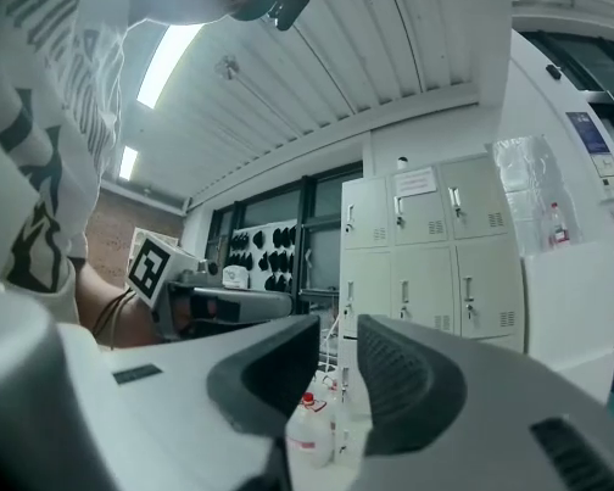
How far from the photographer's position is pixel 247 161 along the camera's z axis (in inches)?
105.59

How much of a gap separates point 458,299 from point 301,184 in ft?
7.320

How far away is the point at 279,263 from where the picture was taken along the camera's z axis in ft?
7.909

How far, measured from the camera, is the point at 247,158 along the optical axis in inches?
103.49

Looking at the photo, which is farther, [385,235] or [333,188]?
[333,188]

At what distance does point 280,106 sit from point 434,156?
5.282 feet

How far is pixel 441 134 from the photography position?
1.139 meters

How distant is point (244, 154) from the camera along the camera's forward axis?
250.9 cm

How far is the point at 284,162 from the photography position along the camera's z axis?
2.283 meters

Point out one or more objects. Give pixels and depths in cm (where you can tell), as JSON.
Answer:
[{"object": "clear bottle", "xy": [303, 419]}, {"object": "lockers", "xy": [429, 243], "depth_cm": 75.2}]

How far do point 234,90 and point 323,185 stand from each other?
154.3 cm

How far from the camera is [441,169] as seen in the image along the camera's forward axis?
751 mm

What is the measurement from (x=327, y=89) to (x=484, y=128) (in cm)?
147.4

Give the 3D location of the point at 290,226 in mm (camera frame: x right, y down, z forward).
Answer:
(-222, -258, 2468)

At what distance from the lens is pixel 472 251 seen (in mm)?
621

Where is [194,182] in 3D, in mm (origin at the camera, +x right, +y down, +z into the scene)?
(-2326, -1220, 3409)

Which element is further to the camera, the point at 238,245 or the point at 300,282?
the point at 238,245

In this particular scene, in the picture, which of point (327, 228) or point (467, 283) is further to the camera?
point (327, 228)
